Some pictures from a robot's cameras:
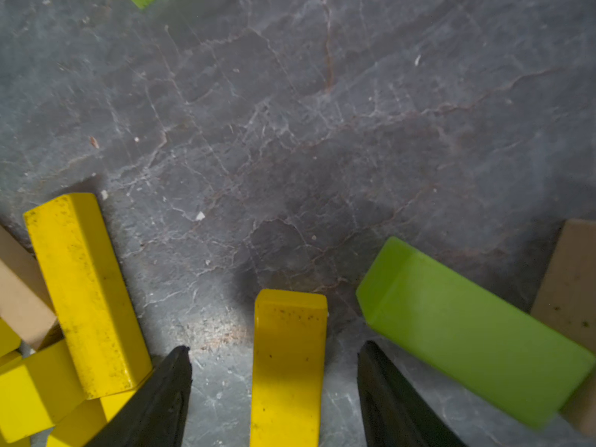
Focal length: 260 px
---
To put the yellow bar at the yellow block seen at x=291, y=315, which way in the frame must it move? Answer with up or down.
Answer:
up
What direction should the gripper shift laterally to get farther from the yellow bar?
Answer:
right
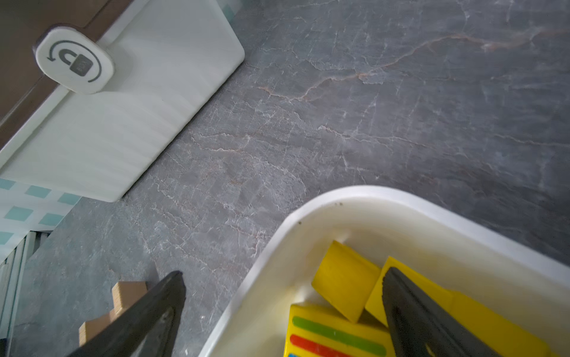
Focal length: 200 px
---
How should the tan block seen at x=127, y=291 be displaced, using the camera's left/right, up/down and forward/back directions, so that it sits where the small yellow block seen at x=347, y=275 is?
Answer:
196 mm right, 57 mm up and 86 mm back
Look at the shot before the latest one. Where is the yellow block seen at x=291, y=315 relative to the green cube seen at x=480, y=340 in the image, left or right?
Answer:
left
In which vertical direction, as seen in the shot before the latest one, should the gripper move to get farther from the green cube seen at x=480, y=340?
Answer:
down
